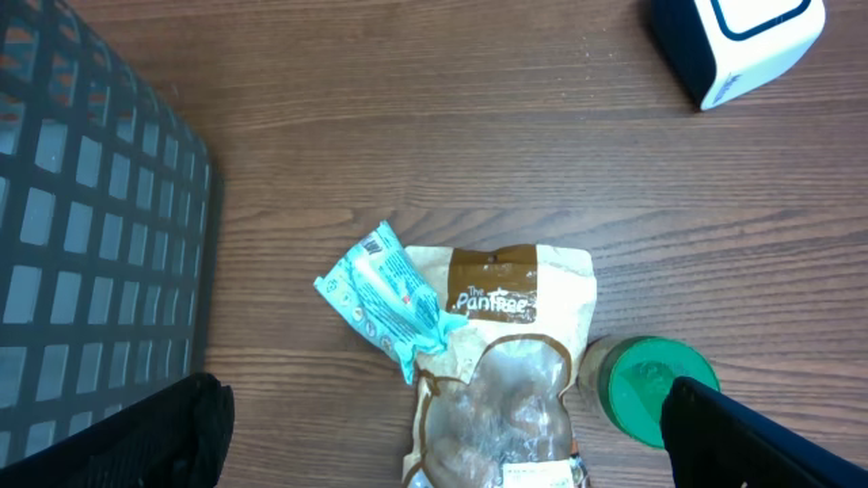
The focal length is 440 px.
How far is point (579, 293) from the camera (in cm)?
33.3
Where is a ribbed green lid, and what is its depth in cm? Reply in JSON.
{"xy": [646, 361], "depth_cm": 26.6}
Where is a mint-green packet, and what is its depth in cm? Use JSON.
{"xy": [375, 289], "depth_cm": 33.7}
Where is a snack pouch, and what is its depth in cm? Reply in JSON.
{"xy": [492, 429], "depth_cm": 31.2}
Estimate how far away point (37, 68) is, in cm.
20.3
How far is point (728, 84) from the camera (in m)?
0.34
